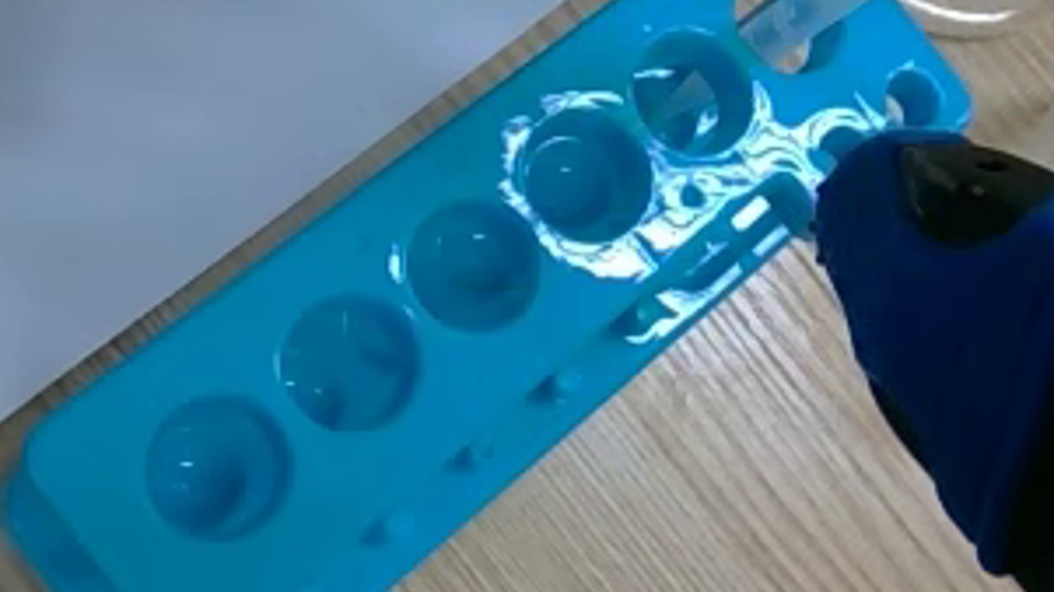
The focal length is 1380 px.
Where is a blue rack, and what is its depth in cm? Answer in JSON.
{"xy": [470, 366], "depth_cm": 22.1}
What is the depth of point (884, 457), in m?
0.283
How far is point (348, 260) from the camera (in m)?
0.222
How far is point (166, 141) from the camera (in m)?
0.262
